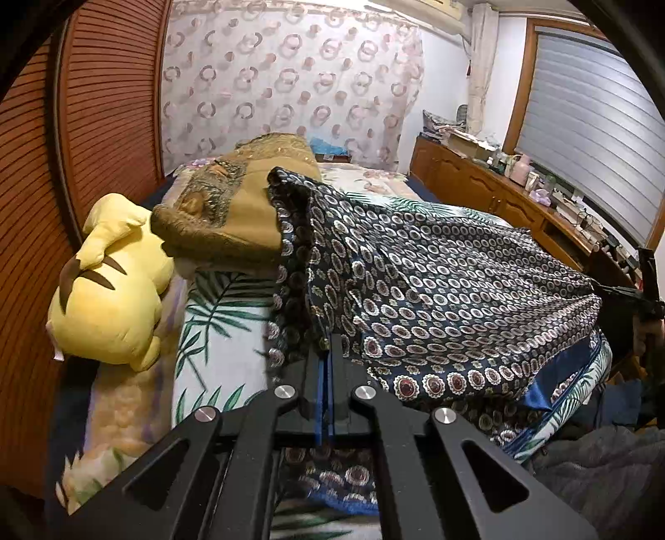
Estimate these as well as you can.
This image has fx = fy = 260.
Query: Camera distance of point <219, 117>? Reply in plain English.
Result: It's about 159.8 cm away.
Query: farther from camera: point <222, 118> or point <122, 209>? Reply in plain English.
Result: Point <222, 118> is further.
Query: Which one's further back, point <464, 138> or point <369, 495>? Reply in plain English.
Result: Point <464, 138>, I'd say.
Query: between point <203, 243> and point <144, 310> which is further from camera
Reply in plain English.
Result: The farther one is point <144, 310>.
Query: Please compute the straight-line distance between point <219, 117> and point <122, 209>. Reply in plain English.
Result: 171.8 cm or so.
